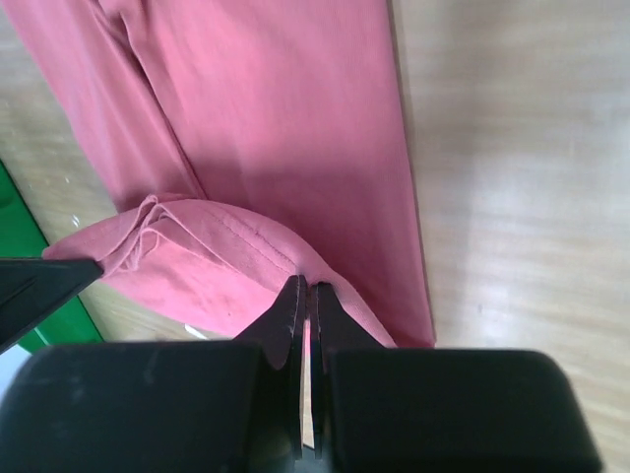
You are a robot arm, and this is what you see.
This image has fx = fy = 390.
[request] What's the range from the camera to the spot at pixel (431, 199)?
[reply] 17.3 cm
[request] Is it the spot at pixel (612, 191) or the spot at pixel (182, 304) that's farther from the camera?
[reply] the spot at pixel (182, 304)
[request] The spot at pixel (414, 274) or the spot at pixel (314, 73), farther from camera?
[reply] the spot at pixel (414, 274)
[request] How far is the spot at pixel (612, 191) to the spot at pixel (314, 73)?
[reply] 12.0 cm
